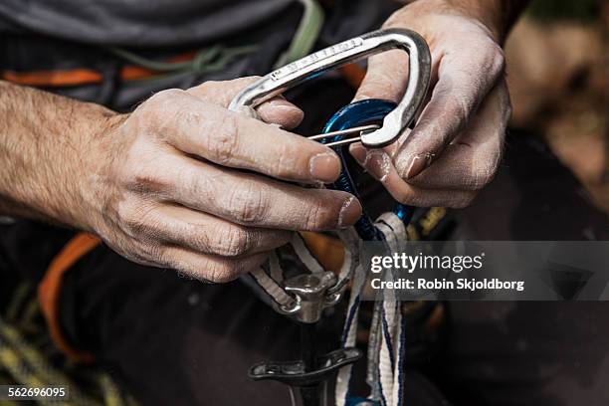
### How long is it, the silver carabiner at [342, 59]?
About 93 mm

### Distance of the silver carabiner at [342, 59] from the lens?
About 576 mm

